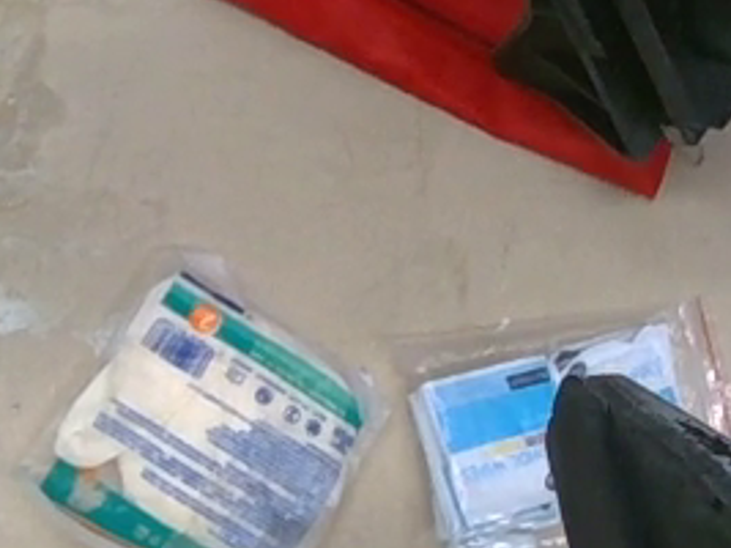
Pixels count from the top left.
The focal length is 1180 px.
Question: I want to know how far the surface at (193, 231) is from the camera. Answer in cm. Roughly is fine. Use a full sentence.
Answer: Seen from the camera, the surface at (193, 231) lies at a depth of 41 cm.

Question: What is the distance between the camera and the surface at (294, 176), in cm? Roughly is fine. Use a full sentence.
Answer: The camera sees the surface at (294, 176) at a depth of 42 cm.

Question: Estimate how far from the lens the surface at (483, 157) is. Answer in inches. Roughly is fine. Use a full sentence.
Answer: The distance from the camera to the surface at (483, 157) is 17 in.

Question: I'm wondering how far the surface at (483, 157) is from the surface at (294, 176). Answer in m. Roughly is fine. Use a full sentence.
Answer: As the crow flies, the surface at (294, 176) to the surface at (483, 157) is 0.07 m.

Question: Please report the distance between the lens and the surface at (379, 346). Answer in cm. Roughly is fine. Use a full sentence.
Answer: In camera coordinates, the surface at (379, 346) has a depth of 42 cm.

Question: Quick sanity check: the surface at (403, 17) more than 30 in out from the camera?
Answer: No.

